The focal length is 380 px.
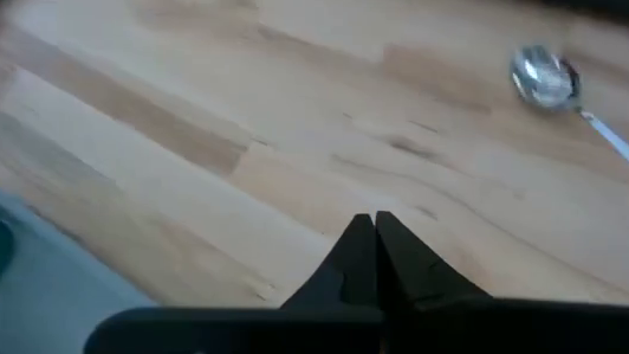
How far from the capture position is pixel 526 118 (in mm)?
249

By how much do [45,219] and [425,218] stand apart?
0.30 m

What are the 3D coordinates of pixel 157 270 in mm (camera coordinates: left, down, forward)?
(112, 67, 279)

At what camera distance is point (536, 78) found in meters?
0.26

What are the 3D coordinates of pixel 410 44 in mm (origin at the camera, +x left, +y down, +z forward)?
(-74, -102, 290)

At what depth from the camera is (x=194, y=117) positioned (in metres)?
0.32

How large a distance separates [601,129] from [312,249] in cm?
20.1

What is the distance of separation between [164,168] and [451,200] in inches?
8.54

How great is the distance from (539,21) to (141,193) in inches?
12.91

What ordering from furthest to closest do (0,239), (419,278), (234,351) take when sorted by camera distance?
(0,239)
(419,278)
(234,351)

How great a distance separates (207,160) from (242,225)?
2.47 inches

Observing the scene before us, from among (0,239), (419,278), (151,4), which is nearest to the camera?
(419,278)

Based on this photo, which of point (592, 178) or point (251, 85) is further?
point (251, 85)

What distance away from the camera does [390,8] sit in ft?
1.00

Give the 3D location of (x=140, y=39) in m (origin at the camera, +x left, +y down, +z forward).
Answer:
(0.165, -0.130, 0.364)

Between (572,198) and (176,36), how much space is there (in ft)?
1.13

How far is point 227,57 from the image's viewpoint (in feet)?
1.08

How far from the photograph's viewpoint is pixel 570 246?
0.22 metres

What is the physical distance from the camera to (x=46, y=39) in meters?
0.40

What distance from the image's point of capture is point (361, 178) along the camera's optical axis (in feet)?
0.87

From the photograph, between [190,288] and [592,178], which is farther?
[190,288]

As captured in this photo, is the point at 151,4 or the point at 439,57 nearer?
the point at 439,57

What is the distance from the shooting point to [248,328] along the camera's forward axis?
3.5 cm
